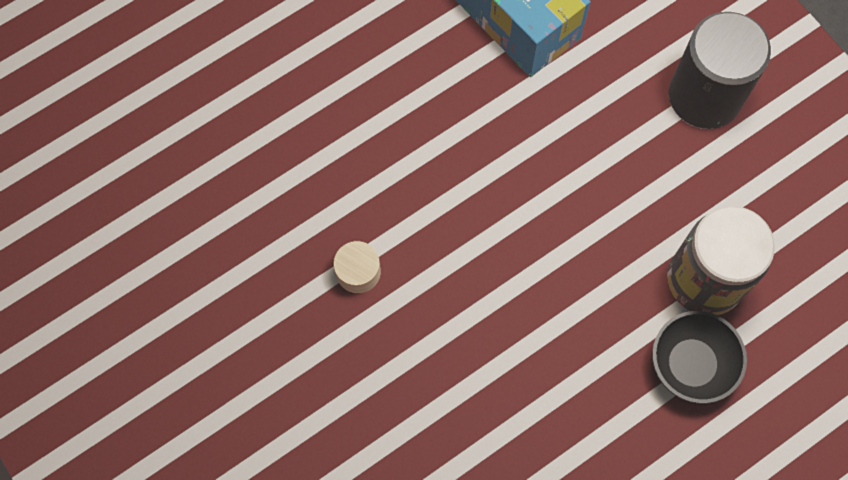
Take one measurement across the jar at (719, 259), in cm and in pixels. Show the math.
Real size: about 7.2 cm
Endpoints: (691, 231), (750, 290)
Size in pixels = sqrt((750 - 691)^2 + (290 - 231)^2) = 83 px
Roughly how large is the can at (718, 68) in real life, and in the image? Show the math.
Real size: about 12.1 cm
Endpoints: (686, 121), (749, 17)
Size in pixels = sqrt((749 - 686)^2 + (121 - 17)^2) = 122 px
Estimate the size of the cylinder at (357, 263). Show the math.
Real size: about 4.7 cm
Endpoints: (357, 242), (357, 292)
Size in pixels = 292 - 242 = 50 px
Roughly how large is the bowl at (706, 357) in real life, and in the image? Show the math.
Real size: about 8.3 cm
Endpoints: (653, 357), (746, 357)
Size in pixels = 746 - 653 = 93 px
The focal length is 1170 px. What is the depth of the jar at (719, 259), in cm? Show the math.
Depth = focal length * real size / size in pixels = 1170 * 7.2 / 83 = 101.5 cm
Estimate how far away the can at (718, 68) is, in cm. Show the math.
Depth = focal length * real size / size in pixels = 1170 * 12.1 / 122 = 116.0 cm
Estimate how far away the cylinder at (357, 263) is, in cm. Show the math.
Depth = focal length * real size / size in pixels = 1170 * 4.7 / 50 = 110.0 cm
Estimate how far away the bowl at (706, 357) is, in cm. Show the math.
Depth = focal length * real size / size in pixels = 1170 * 8.3 / 93 = 104.4 cm
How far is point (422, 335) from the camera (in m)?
1.096
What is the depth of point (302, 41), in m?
1.191
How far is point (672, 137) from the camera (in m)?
1.155
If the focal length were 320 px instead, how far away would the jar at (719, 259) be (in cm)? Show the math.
Depth = focal length * real size / size in pixels = 320 * 7.2 / 83 = 27.8 cm
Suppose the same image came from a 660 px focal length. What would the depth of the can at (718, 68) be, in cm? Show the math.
Depth = focal length * real size / size in pixels = 660 * 12.1 / 122 = 65.5 cm
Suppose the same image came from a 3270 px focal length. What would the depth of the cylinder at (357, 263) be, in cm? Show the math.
Depth = focal length * real size / size in pixels = 3270 * 4.7 / 50 = 307.4 cm
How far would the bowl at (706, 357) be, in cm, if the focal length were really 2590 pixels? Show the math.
Depth = focal length * real size / size in pixels = 2590 * 8.3 / 93 = 231.2 cm
